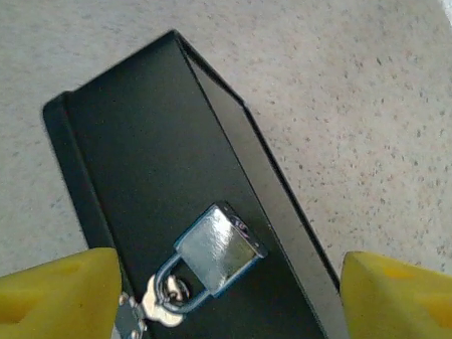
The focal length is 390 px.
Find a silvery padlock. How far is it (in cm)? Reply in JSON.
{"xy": [218, 247], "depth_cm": 15.6}
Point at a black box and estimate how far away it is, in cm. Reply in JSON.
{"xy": [156, 142], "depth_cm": 18.8}
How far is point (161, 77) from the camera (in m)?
0.19
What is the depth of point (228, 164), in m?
0.18
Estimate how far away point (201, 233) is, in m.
0.16
